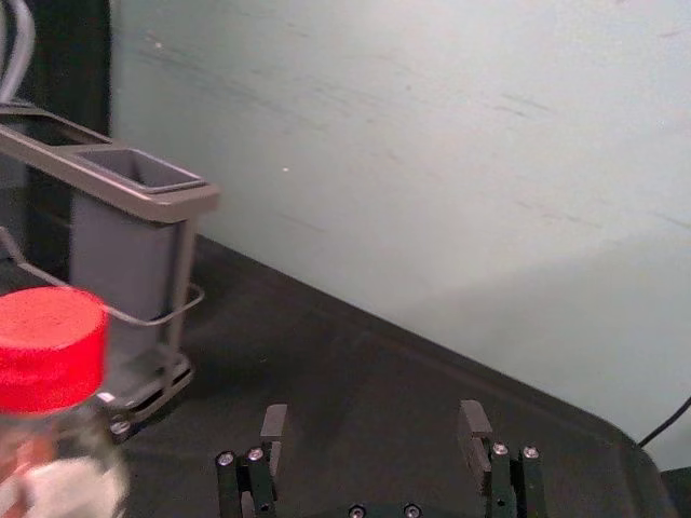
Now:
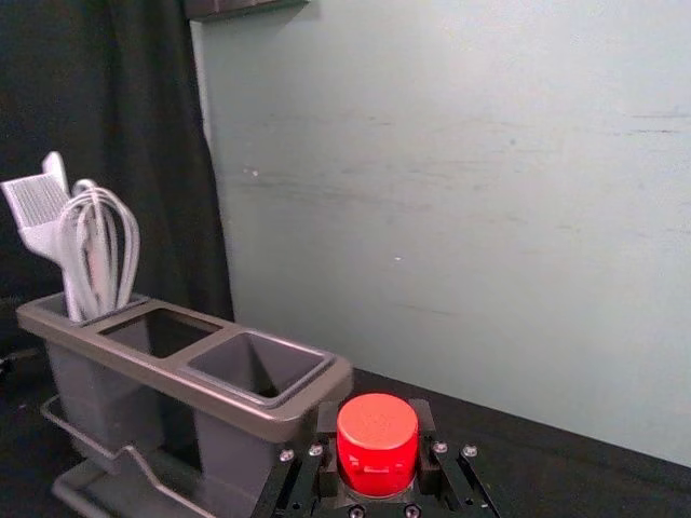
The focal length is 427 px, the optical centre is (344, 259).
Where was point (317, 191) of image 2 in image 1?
[222, 83]
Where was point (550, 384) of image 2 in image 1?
[387, 304]
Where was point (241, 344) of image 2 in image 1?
[125, 156]
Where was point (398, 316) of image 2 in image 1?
[274, 224]
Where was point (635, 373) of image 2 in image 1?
[450, 304]
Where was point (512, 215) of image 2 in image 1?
[392, 153]
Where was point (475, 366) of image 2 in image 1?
[331, 280]
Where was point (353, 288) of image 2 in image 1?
[237, 189]
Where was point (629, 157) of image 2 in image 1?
[491, 127]
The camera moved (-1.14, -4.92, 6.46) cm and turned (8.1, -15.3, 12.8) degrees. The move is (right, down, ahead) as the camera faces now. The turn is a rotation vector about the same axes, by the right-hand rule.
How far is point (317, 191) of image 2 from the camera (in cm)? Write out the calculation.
In image 1: (222, 83)
Lens distortion: small
Without the rotation = (222, 83) rotated by (-8.1, 15.3, -12.8) degrees = (315, 172)
Disparity in y = 172 - 191 = -19 px
Pixels from centre = 172 - 259 = -87 px
Depth = (focal length * move down - pixels from centre * move ahead) / disparity = (427 * (-4.92) - (-87) * 6.46) / (-19) = (-2100.84 - (-562.02)) / (-19) = -1538.82 / (-19) = 81.0 cm
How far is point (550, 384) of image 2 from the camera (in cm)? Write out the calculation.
In image 1: (387, 304)
Lens distortion: small
Without the rotation = (387, 304) rotated by (-8.1, 15.3, -12.8) degrees = (527, 346)
Disparity in y = 346 - 384 = -38 px
Pixels from centre = 346 - 259 = 87 px
Depth = (focal length * move down - pixels from centre * move ahead) / disparity = (427 * (-4.92) - 87 * 6.46) / (-38) = (-2100.84 - 562.02) / (-38) = -2662.86 / (-38) = 70.1 cm
